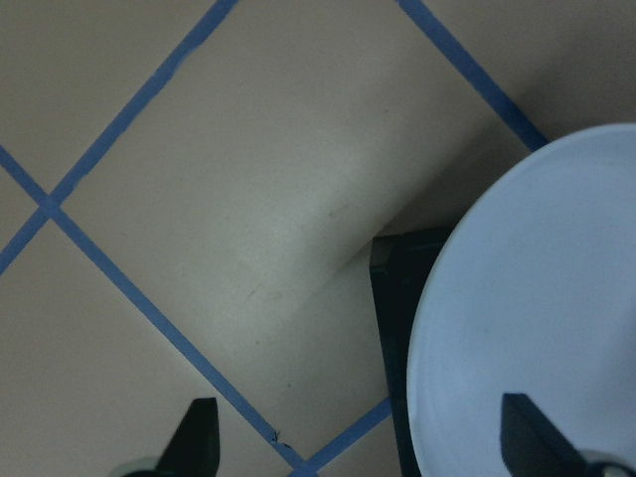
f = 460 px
distance camera to the point at 268,386 (meters) = 0.271
the point at 496,97 z-depth (meters) = 0.234
camera depth of the point at 438,448 (meters) = 0.217
the point at 456,45 z distance from camera (meters) = 0.232
camera depth of the point at 345,20 (meters) = 0.236
